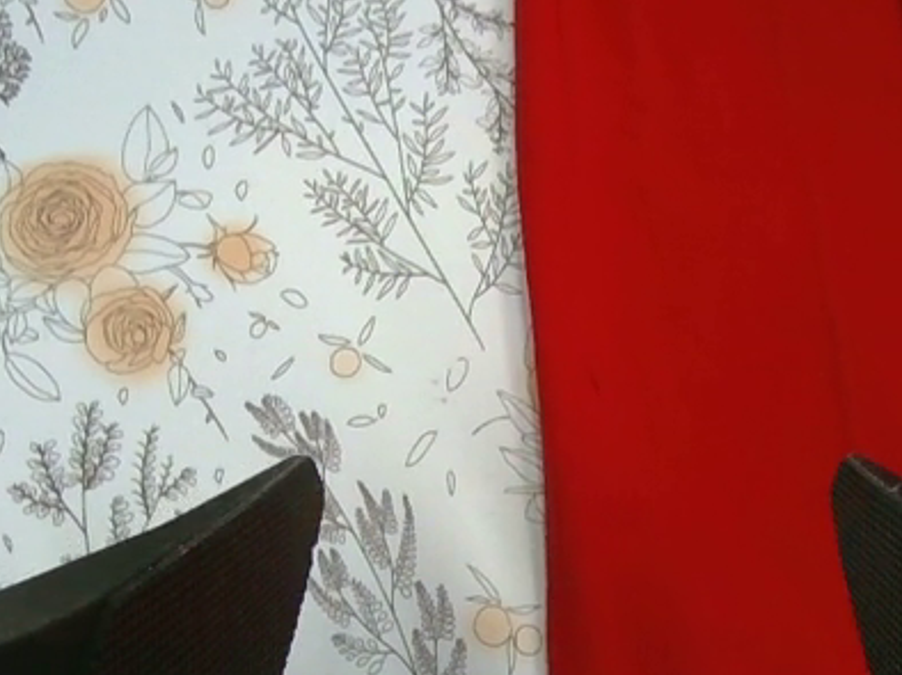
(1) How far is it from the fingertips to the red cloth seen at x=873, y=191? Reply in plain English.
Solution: 18.7 cm away.
